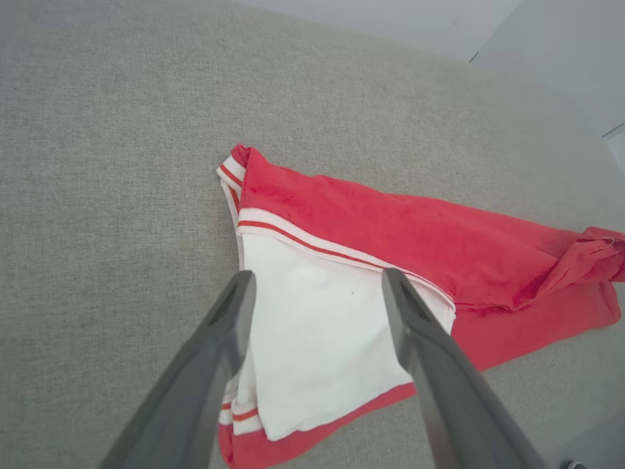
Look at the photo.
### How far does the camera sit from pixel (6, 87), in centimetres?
about 21.9 cm

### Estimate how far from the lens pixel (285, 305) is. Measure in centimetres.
about 19.2 cm

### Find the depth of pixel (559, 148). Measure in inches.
about 17.6 in

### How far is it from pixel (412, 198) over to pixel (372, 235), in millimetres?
about 72 mm

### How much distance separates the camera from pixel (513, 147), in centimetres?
about 39.7 cm

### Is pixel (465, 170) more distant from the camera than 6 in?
yes

